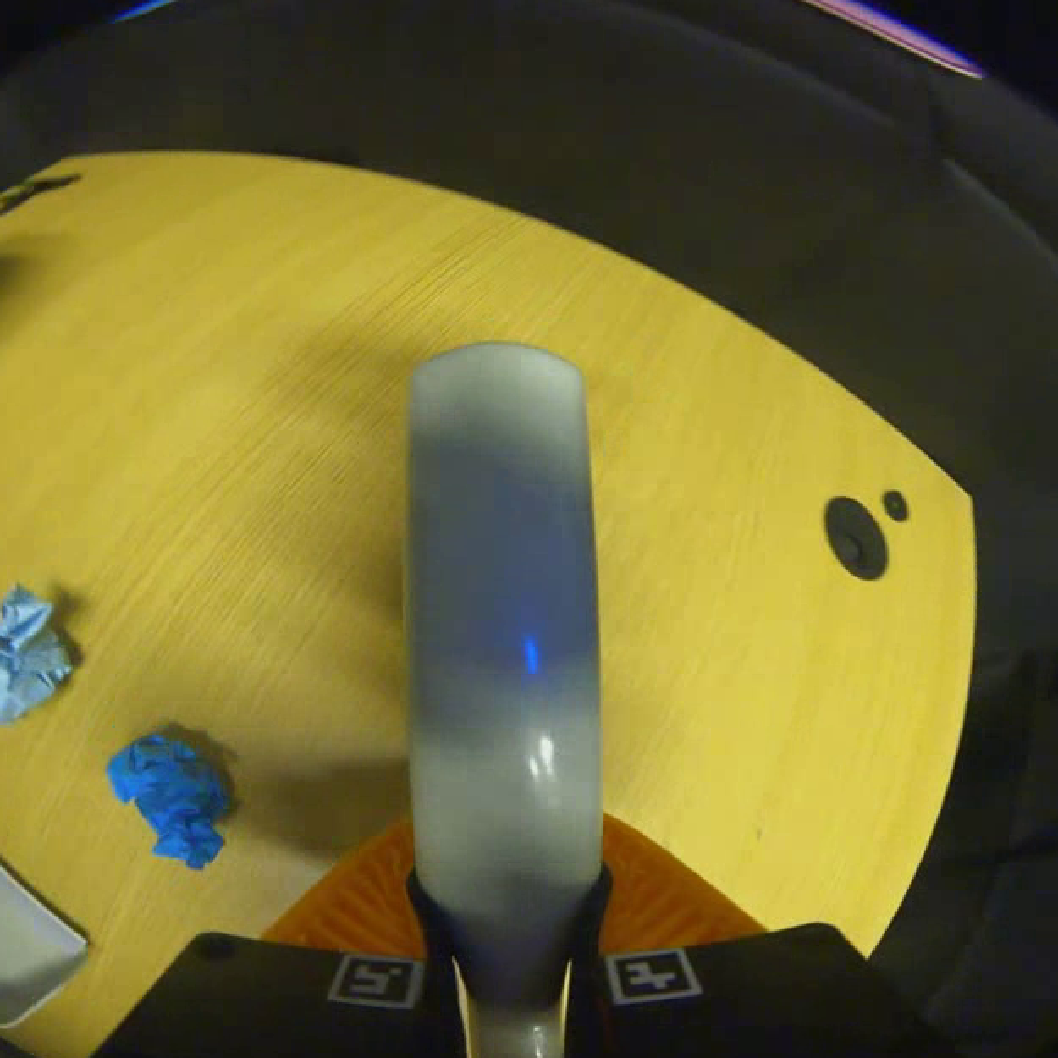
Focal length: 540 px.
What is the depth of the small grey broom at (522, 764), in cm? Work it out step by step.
True size ≈ 3.7 cm
Edges: (410, 768), (601, 762)
Apparent size = √((601 - 410)² + (768 - 762)²) = 191 px
Distance from the camera = focal length · true size / apparent size = 540 · 3.7 / 191 = 10.5 cm
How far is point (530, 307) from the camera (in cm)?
26.1
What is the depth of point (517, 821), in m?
0.092
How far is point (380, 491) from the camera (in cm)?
21.1
